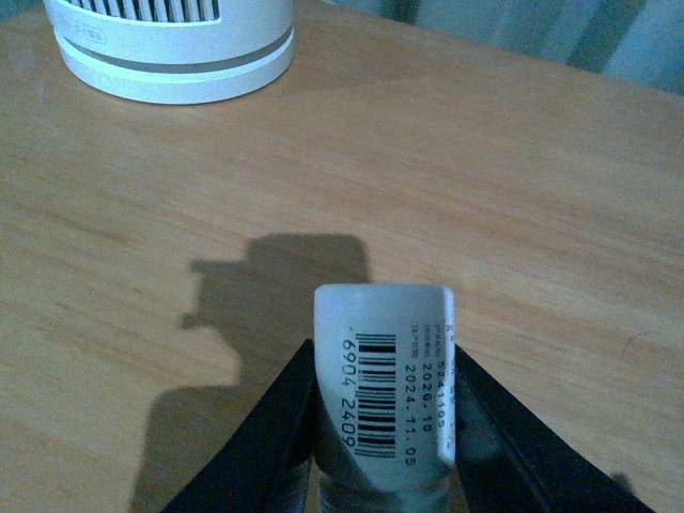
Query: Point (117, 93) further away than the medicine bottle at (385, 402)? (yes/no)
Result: yes
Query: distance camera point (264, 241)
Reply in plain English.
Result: Roughly 0.169 metres.
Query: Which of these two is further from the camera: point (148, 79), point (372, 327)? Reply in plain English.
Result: Point (148, 79), by depth.
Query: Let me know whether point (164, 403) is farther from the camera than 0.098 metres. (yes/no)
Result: yes
